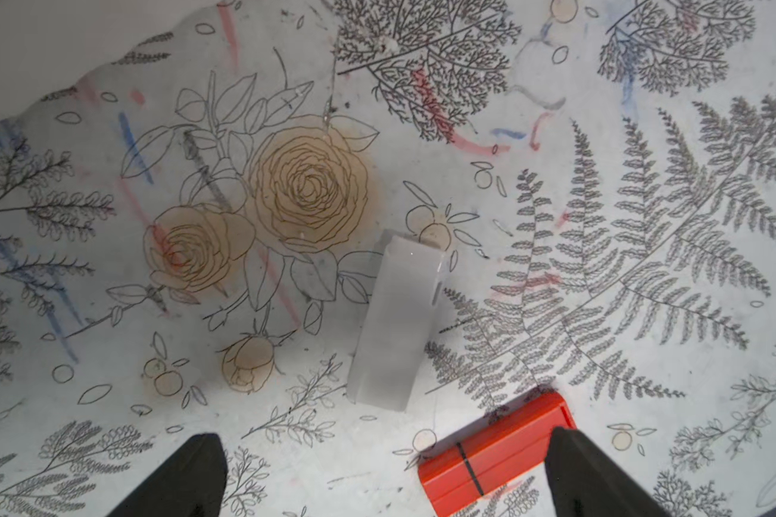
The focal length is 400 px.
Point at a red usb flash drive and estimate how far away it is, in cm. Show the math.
Location: (464, 473)
Edge pixels: (427, 494), (569, 412)
Size in the image = √((569 - 427)² + (494 - 412)²) = 164 px
Physical size ≈ 5.3 cm
Distance from the camera = focal length × physical size / size in the image = 400 × 5.3 / 164 = 12.9 cm
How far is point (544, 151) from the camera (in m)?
0.13
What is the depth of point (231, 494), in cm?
13.2
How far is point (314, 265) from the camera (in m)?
0.13
